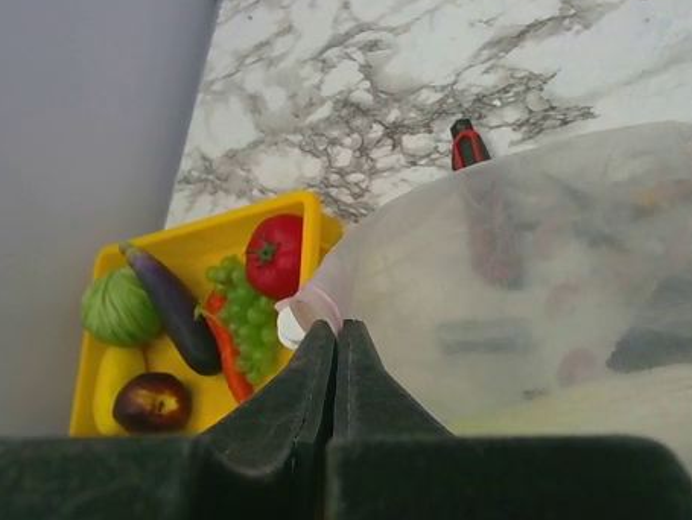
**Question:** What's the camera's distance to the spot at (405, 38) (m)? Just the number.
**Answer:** 0.606

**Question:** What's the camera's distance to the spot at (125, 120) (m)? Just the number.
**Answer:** 0.808

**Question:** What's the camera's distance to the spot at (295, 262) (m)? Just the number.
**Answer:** 0.547

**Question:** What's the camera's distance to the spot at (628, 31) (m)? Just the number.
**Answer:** 0.457

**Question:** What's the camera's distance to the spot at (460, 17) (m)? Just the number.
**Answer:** 0.567

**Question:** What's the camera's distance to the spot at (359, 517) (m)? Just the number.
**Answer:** 0.032

